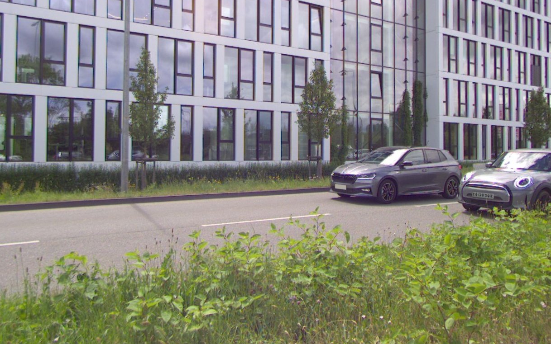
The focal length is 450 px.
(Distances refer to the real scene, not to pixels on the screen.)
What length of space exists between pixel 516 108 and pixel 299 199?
3984 centimetres

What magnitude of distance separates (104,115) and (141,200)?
41.9 feet

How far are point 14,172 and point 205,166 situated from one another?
9.14m

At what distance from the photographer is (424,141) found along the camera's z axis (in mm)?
37879

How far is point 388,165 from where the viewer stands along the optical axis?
1184 centimetres

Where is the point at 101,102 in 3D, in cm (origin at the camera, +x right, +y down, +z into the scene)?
(-872, -331, 2167)

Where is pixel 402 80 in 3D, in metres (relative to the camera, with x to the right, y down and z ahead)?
(10.28, -7.17, 36.34)

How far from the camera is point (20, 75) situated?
1968 cm

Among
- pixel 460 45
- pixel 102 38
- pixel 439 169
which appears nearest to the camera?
pixel 439 169

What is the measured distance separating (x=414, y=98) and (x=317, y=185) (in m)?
25.8

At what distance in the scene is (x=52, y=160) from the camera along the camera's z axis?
20.4 m

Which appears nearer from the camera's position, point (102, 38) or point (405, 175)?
point (405, 175)

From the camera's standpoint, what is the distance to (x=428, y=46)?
37.2 metres

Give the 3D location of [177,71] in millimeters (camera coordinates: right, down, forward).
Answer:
(-5425, -5359, 24127)

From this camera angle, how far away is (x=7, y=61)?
19.2m

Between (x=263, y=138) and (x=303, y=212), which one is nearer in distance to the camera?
(x=303, y=212)

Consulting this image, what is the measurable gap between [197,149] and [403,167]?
49.6 ft

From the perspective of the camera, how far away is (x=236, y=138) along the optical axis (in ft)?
86.1

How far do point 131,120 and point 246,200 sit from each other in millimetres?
9808

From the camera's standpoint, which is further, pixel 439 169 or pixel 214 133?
pixel 214 133

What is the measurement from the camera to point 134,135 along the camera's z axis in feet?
62.0

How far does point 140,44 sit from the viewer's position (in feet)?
60.9

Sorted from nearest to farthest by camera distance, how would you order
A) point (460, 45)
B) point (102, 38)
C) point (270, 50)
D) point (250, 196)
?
point (250, 196) → point (102, 38) → point (270, 50) → point (460, 45)
